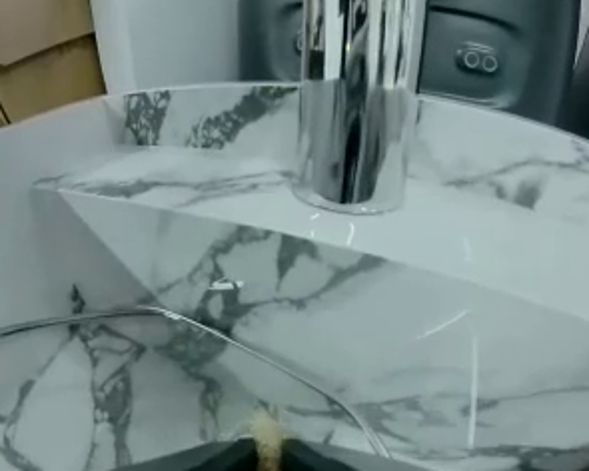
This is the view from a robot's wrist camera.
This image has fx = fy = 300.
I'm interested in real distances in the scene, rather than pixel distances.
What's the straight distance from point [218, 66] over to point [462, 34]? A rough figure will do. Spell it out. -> fifty-four centimetres
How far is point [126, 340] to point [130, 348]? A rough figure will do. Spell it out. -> one centimetre
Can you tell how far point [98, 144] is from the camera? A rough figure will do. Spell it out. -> twenty-one centimetres
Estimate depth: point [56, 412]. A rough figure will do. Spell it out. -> fifteen centimetres
